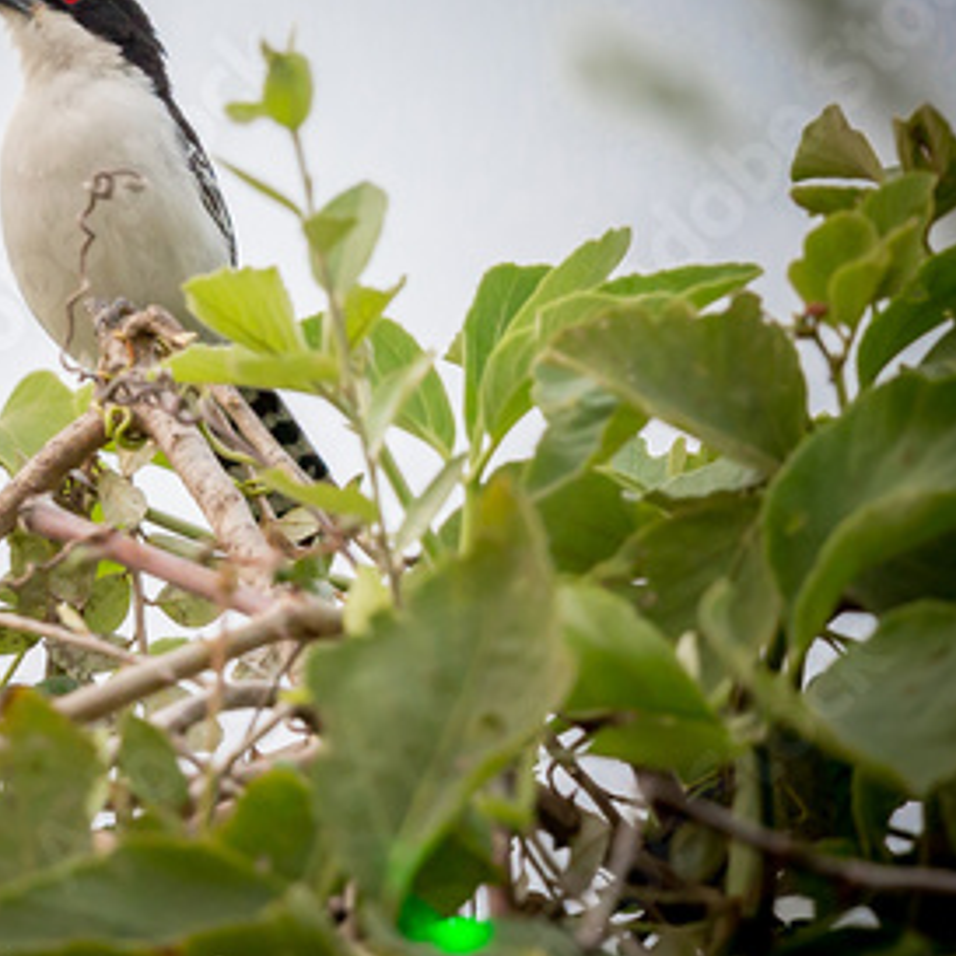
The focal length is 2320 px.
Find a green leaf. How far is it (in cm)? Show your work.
Location: (435, 695)
Endpoints: (348, 866), (530, 513)
Size in the image = sqrt((530 - 348)**2 + (866 - 513)**2) = 397 px
Actual size ~ 8.7 cm
Depth = focal length * actual size / size in the image = 2320 * 8.7 / 397 = 50.8 cm
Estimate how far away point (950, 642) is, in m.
0.518
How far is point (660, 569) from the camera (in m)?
0.540
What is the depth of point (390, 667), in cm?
50.9
